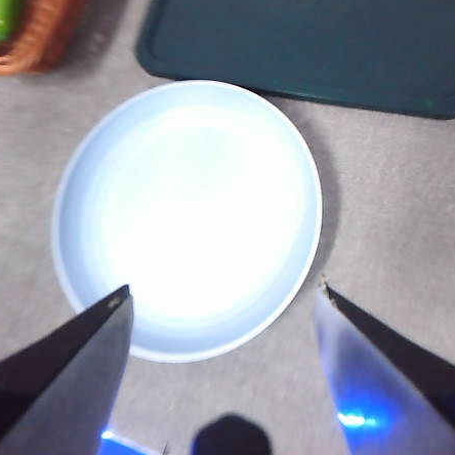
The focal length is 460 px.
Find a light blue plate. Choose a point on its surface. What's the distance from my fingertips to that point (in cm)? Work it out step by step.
Where the fingertips would meet: pixel (228, 318), depth ≈ 12.3 cm
Light blue plate: pixel (185, 215), depth ≈ 34.4 cm
Ahead = object depth - fingertip depth = 34.4 - 12.3 = 22.1 cm
Right of the fingertips ≈ -3.0 cm
Down from the fingertips ≈ -2.4 cm
Total distance = sqrt(ahead^2 + right^2 + down^2) = sqrt(22.1^2 + (-3.0)^2 + (-2.4)^2) = 22.4 cm
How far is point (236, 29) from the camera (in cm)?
36.4
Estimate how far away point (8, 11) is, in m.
0.395
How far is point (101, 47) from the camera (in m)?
0.402
